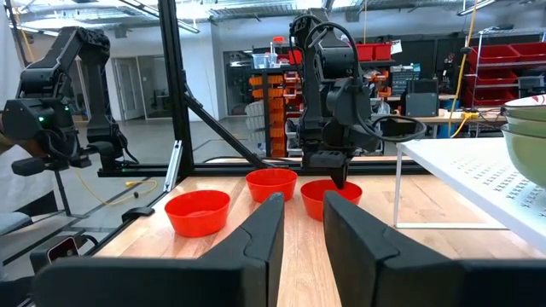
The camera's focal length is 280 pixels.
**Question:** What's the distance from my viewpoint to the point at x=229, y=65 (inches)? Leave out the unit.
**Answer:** 181.9

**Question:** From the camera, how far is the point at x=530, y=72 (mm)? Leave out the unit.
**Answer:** 2694

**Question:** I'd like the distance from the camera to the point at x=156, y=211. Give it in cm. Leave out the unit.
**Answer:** 57.6

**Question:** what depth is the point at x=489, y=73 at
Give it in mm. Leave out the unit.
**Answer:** 2687

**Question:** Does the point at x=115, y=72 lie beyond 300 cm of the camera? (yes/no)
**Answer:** Yes.

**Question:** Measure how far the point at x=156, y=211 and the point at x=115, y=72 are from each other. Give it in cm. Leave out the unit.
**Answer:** 483.2

